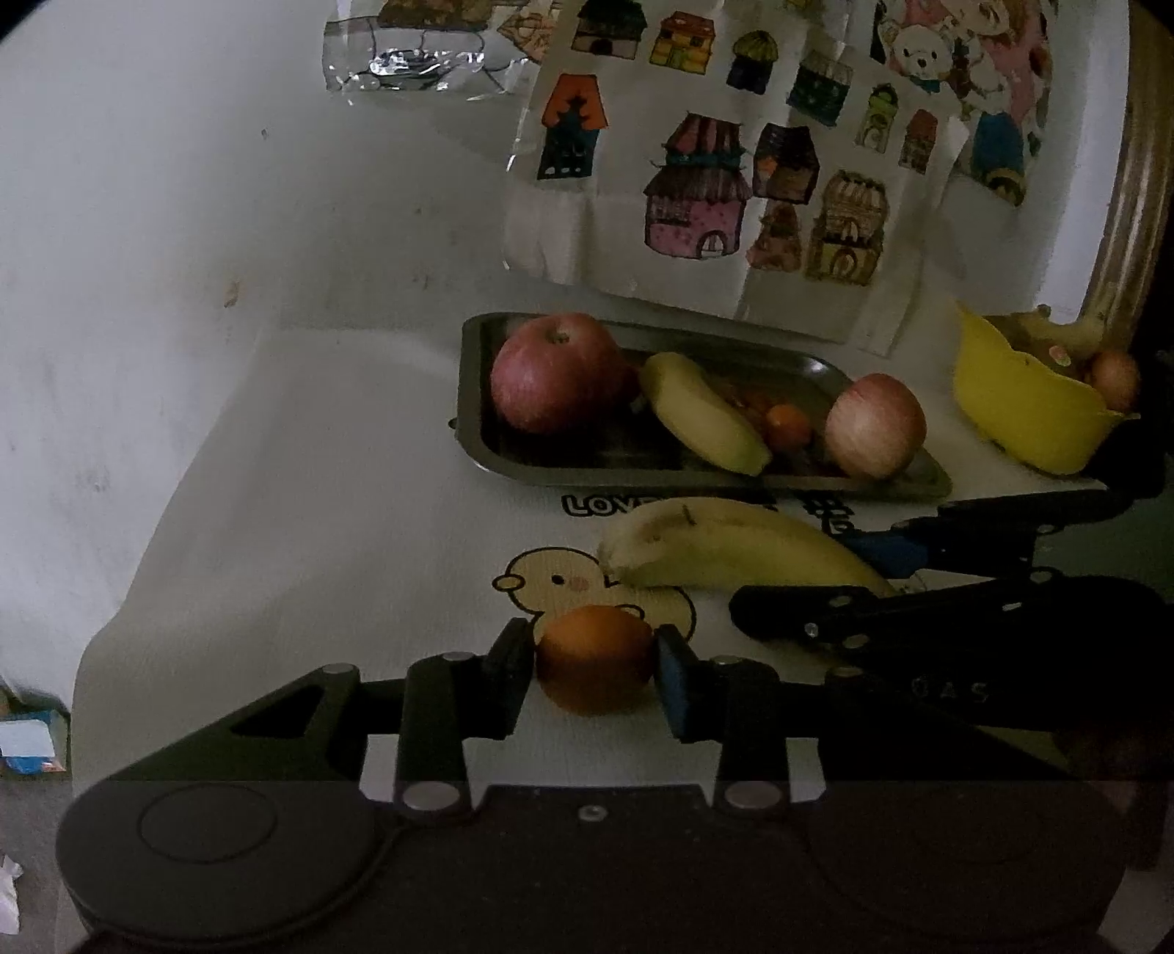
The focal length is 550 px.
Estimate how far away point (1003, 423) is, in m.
0.386
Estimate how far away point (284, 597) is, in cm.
17.2
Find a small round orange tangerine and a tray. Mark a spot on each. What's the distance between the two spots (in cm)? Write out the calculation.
Small round orange tangerine: pixel (593, 654), depth ~ 14.5 cm
Tray: pixel (629, 452), depth ~ 27.8 cm
Difference in the image plane ~ 6.9 cm
Depth difference = 27.8 - 14.5 = 13.3 cm
Total distance = sqrt(difference in the image plane**2 + depth difference**2) = sqrt(6.9**2 + 13.3**2) = 15.0 cm
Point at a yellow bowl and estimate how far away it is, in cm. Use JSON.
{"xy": [1045, 419], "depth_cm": 34.6}
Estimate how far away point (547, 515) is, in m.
0.234
